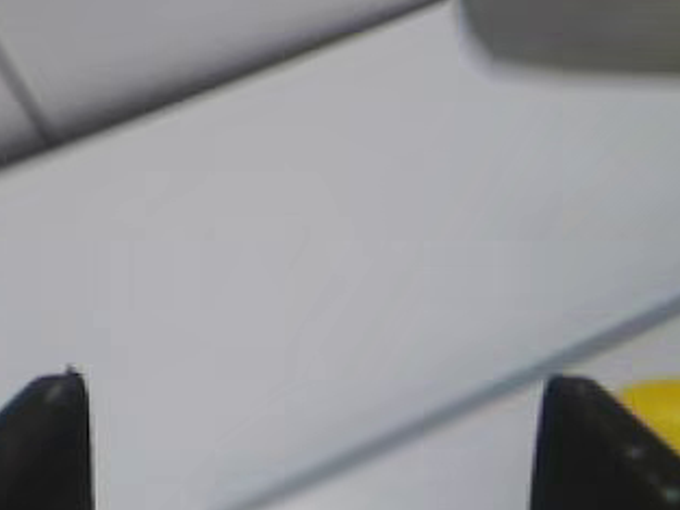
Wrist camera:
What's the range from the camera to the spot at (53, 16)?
43.8 centimeters

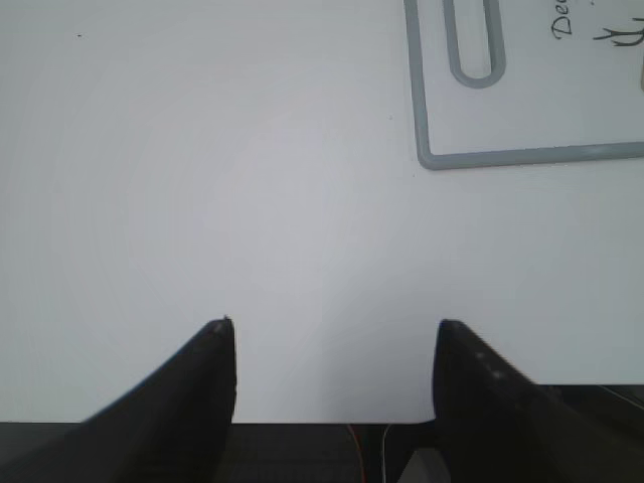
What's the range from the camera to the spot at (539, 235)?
33.8 centimeters

